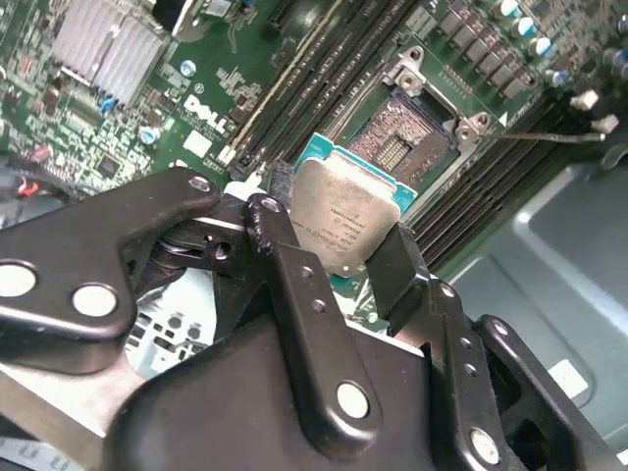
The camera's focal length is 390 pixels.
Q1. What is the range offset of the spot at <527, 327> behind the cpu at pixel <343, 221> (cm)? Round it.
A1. 6

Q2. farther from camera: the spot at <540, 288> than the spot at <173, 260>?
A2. Yes.

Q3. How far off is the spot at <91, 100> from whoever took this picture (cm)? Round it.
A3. 22

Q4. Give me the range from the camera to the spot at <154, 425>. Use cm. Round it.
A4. 5

